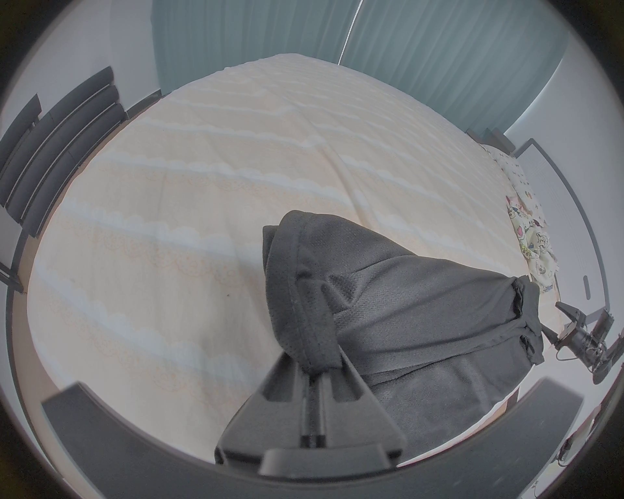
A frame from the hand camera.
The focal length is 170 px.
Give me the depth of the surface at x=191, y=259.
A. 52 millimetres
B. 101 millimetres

B

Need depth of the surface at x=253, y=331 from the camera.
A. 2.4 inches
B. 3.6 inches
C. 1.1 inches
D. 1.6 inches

B

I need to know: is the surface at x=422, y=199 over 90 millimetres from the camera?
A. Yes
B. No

A

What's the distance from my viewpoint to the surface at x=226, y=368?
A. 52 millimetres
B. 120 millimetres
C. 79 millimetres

C

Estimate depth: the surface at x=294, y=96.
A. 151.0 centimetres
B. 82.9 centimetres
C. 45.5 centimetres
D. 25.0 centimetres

D

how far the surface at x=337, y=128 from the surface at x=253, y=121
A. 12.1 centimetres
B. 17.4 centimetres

A

